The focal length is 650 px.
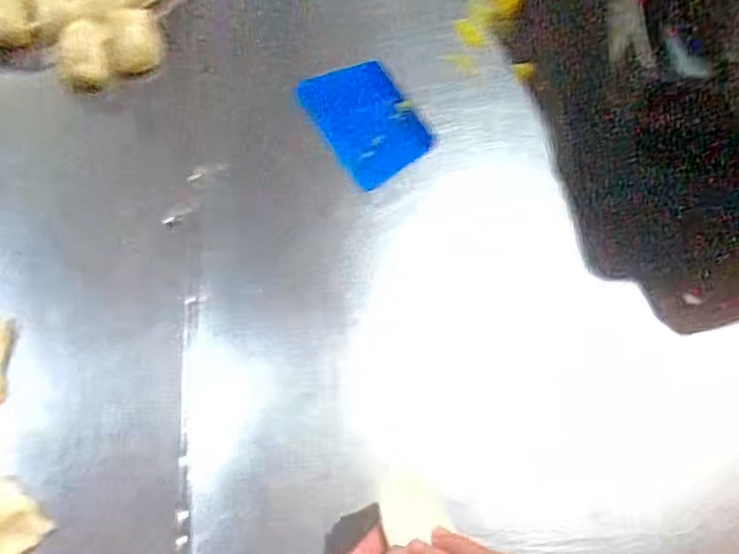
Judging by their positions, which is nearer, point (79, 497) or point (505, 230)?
point (79, 497)

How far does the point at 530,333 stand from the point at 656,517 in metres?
0.177

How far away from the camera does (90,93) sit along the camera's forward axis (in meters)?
0.592

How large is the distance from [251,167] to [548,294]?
0.291 meters

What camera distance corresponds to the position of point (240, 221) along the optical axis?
0.568 m

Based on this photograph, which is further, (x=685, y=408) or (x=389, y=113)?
(x=389, y=113)

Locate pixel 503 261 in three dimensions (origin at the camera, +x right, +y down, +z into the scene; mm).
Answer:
(122, -14, 592)

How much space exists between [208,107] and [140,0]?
0.142m

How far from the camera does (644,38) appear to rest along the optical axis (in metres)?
0.560

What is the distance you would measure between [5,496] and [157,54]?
40.0cm

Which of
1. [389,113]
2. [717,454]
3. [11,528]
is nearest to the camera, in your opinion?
[11,528]

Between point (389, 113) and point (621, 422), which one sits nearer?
point (621, 422)

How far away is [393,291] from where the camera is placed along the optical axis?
0.580m

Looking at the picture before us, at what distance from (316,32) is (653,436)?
0.479 metres

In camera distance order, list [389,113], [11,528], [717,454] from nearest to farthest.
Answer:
[11,528], [717,454], [389,113]

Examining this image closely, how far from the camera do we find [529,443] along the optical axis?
1.787ft

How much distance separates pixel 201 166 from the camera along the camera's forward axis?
0.580 metres

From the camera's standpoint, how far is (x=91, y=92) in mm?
592

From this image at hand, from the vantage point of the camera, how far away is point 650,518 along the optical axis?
0.524 metres

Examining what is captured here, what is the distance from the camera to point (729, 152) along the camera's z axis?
1.676ft

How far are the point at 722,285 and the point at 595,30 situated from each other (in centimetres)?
25.4

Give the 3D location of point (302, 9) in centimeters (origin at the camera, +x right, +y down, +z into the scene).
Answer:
(-6.5, -25.9, 62.8)

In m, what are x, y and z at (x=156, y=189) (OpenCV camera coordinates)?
(-0.189, -0.078, 0.574)
